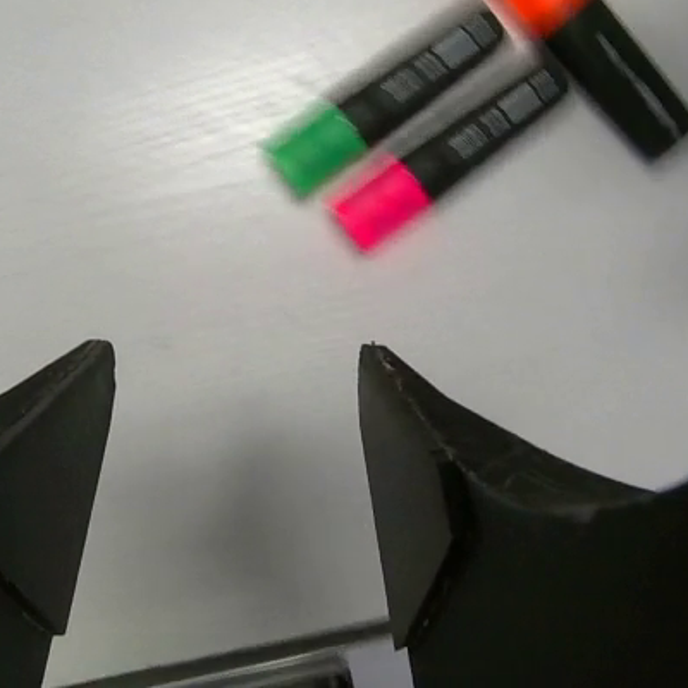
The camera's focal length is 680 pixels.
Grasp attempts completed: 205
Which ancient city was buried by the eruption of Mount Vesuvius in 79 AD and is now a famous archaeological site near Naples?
The city was Pompeii.
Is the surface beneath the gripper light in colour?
Yes, the surface is light in colour.
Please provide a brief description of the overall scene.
The two dark jaws of a gripper are open above a pale surface. Several black marker-like items with brightly coloured ends lie towards the top of the view, somewhat blurred. A dark edge runs along the bottom of the view.
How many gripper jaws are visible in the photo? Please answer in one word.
Two
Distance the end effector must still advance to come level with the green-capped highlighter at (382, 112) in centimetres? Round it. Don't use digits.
Thirteen centimetres.
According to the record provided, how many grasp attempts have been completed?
205 grasp attempts
